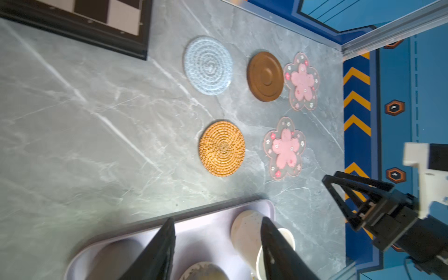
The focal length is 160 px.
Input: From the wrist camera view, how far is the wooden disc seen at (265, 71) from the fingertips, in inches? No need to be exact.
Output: 14in.
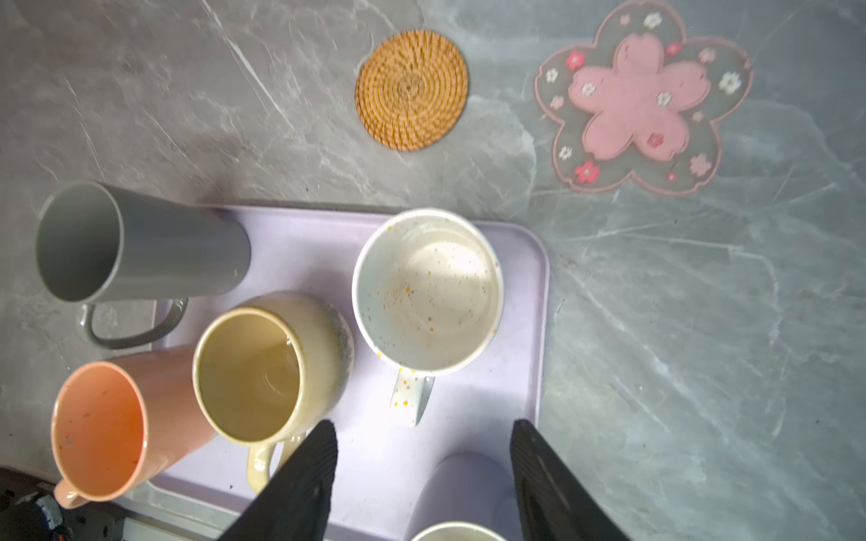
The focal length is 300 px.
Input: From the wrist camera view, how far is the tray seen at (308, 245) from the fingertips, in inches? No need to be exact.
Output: 9in.
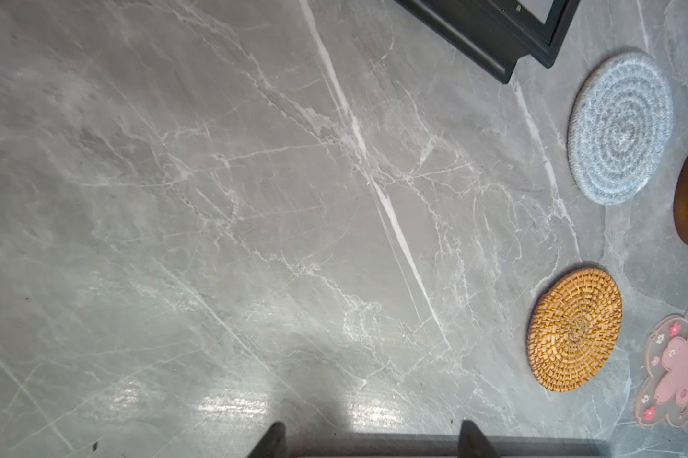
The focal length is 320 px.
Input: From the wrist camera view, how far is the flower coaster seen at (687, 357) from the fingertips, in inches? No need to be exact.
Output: 17in.
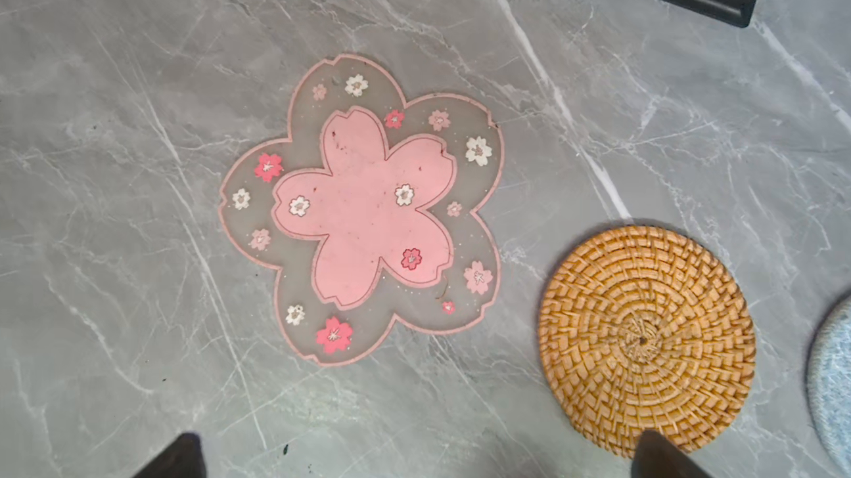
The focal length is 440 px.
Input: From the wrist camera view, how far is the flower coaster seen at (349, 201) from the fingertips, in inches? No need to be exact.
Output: 6in.
